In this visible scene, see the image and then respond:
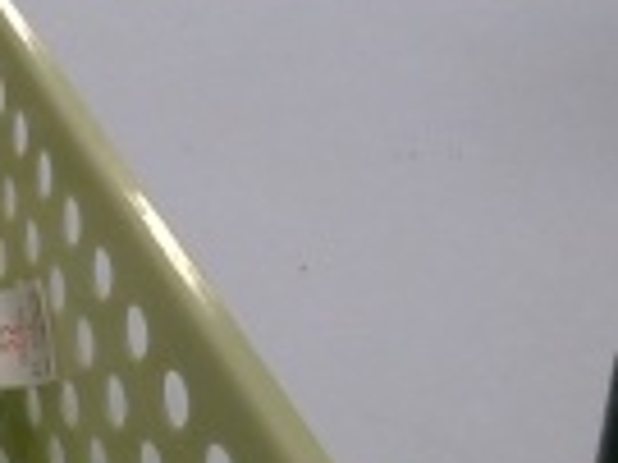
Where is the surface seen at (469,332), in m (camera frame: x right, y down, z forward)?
(0.043, 0.029, 0.296)

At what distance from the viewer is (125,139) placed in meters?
0.332

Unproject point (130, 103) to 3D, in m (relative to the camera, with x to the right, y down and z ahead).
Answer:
(-0.063, -0.045, 0.353)

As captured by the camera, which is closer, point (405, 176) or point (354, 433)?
point (354, 433)

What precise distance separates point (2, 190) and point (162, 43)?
0.200 metres

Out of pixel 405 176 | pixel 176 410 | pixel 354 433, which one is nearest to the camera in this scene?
pixel 176 410

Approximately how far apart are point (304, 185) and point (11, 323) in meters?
0.155

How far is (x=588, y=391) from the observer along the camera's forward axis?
11.34 inches

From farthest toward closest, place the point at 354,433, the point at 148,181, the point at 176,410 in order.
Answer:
the point at 148,181 > the point at 354,433 > the point at 176,410

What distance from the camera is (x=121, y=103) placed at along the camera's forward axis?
0.352 m

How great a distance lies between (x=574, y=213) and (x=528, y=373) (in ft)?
0.300

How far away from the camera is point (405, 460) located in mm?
247

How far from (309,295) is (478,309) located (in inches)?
1.98

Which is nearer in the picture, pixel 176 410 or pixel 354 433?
pixel 176 410

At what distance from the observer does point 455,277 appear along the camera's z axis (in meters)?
0.316

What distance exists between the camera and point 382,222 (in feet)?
1.086

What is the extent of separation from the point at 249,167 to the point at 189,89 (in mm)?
52

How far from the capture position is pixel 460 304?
0.305m

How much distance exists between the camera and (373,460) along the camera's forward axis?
0.245m

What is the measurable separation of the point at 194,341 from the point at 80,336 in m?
0.042

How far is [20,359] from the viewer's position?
0.192 m

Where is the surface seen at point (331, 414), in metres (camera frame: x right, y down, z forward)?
(0.005, 0.046, 0.253)
